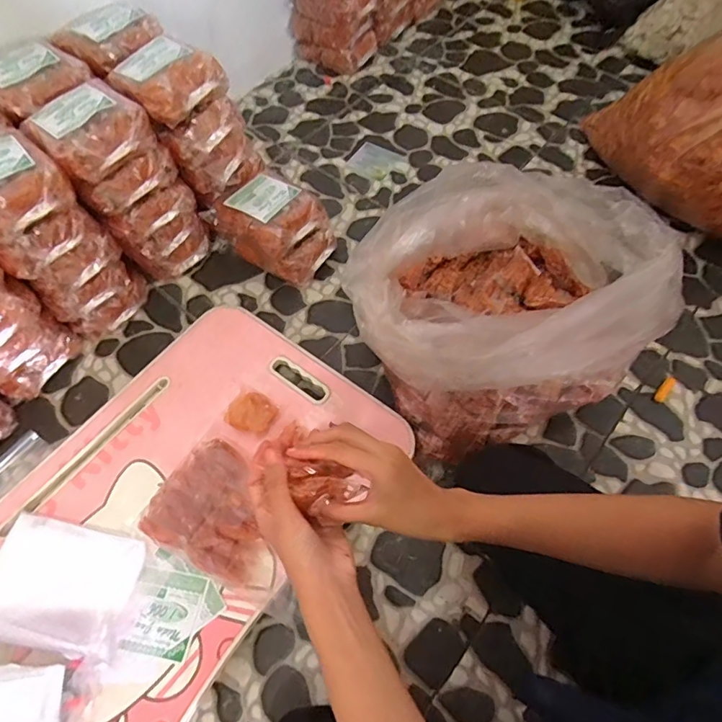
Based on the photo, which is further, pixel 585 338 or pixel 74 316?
pixel 74 316

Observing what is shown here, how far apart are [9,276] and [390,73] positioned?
0.867m

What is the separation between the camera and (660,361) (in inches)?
28.20

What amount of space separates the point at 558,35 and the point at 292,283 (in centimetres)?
82.3

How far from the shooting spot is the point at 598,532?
0.372m

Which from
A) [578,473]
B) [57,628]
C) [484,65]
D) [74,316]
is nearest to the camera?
[57,628]

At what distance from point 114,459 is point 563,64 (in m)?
1.142

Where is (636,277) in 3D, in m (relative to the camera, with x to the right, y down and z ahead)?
(0.324, -0.098, 0.574)

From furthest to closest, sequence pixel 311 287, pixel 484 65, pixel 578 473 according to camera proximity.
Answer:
pixel 484 65 > pixel 311 287 > pixel 578 473

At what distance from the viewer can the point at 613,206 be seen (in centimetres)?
64.8

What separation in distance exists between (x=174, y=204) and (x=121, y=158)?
10.8 cm

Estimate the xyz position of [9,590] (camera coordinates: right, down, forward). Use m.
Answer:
(-0.405, 0.265, 0.564)

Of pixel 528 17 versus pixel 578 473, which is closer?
pixel 578 473

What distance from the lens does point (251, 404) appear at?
2.171ft

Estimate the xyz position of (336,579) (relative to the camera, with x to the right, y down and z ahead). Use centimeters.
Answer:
(-1.8, 16.2, 36.1)

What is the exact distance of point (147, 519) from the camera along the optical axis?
1.880ft

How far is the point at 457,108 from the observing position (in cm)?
101.6

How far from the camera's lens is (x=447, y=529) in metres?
0.385

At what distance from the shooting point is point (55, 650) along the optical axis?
520 mm

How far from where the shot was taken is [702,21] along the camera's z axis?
857mm

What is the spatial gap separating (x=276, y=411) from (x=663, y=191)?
2.158 ft

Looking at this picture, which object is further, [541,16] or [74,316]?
[541,16]

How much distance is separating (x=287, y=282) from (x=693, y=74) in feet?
2.105
